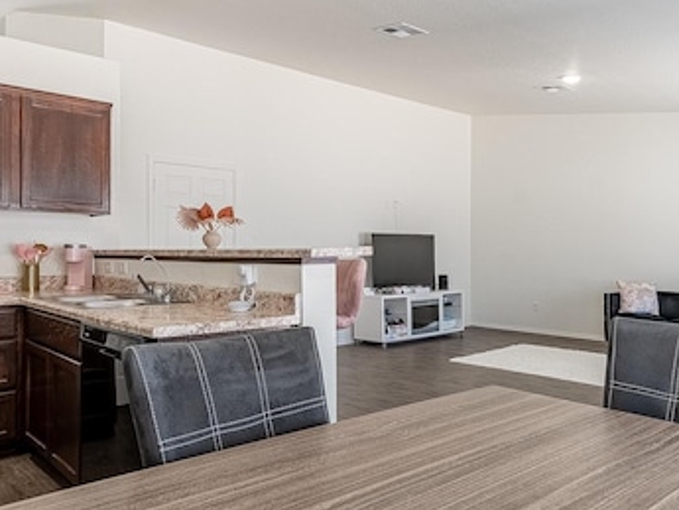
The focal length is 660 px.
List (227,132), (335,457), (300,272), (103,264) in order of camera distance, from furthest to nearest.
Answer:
1. (227,132)
2. (103,264)
3. (300,272)
4. (335,457)

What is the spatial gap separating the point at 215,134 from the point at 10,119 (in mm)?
1982

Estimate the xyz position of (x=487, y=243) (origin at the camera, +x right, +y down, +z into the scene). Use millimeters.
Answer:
(1932, -167, 8730)

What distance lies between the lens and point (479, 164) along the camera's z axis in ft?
28.7

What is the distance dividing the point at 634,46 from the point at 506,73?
133 cm

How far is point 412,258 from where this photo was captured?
7.68 m

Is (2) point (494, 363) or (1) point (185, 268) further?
(2) point (494, 363)

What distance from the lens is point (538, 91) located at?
22.4 ft

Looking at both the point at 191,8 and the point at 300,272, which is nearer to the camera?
the point at 300,272

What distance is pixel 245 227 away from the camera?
5.97 m

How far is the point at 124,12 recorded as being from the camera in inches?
182

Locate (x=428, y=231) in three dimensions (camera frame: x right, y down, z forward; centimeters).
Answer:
(108, -30, 816)

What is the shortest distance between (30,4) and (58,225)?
1.63 meters

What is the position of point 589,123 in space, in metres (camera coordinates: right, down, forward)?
(2.99, -1.59, 7.94)

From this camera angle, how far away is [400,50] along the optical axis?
216 inches

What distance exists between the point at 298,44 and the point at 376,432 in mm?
4504

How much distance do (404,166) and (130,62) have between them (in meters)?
3.72

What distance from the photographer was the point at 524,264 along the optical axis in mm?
8439

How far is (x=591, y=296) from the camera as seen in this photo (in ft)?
26.1

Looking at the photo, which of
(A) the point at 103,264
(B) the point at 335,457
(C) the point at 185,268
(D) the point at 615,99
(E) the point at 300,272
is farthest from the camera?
(D) the point at 615,99

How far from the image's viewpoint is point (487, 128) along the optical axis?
8645mm

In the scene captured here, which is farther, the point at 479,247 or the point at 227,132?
the point at 479,247

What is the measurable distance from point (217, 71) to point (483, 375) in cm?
350
